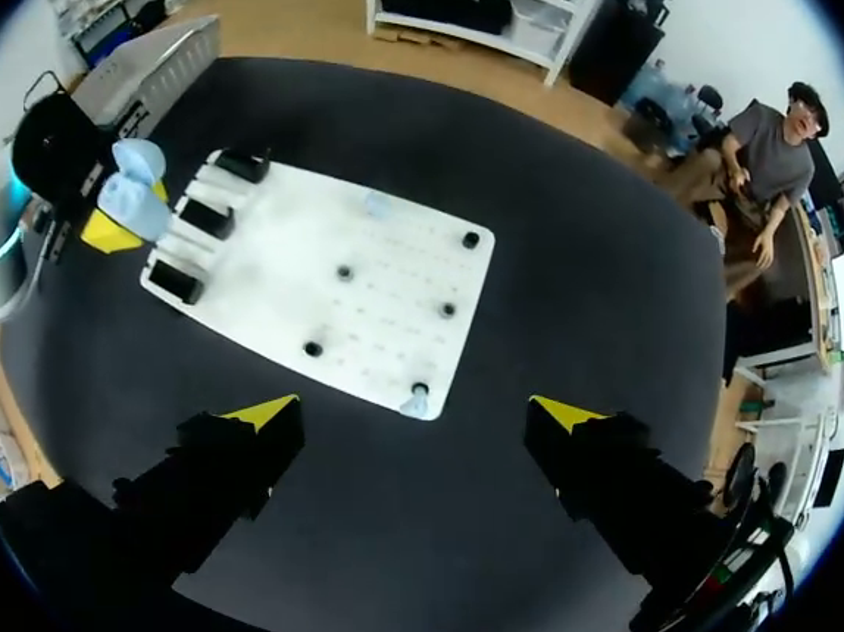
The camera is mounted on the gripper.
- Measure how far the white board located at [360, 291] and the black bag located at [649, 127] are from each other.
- Best guess: 73.5 inches.
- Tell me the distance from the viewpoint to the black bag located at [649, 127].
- 47.9 inches from the camera.
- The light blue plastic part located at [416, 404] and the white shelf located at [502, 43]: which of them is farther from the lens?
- I think the white shelf.
